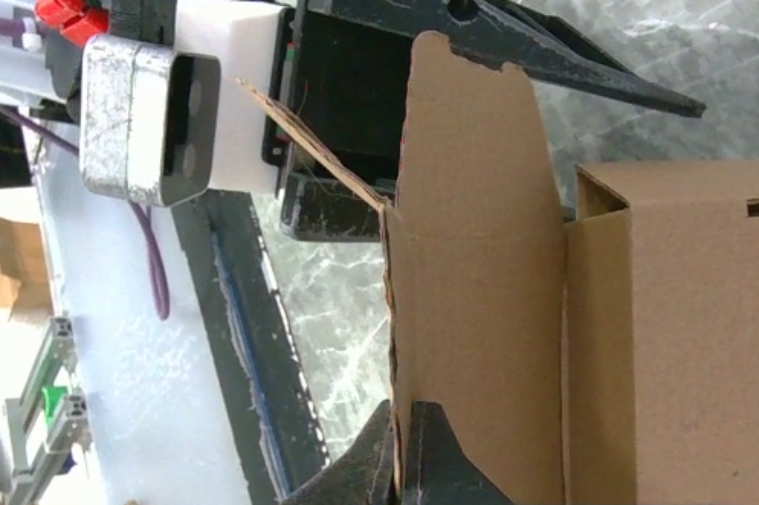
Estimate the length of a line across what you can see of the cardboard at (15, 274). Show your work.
True span ≈ 36.2 cm
Edges: (9, 220), (20, 312)
Span in pixels = √((20 − 9)² + (312 − 220)²) = 93 px
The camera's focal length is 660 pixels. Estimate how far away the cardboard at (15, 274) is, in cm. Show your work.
Depth = focal length × true span ÷ span in pixels = 660 × 36.2 ÷ 93 = 256.9 cm
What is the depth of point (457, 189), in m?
0.15
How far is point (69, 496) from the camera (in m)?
1.03
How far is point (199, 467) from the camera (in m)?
0.60
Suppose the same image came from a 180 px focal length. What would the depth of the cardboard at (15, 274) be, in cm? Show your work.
Depth = focal length × true span ÷ span in pixels = 180 × 36.2 ÷ 93 = 70.1 cm
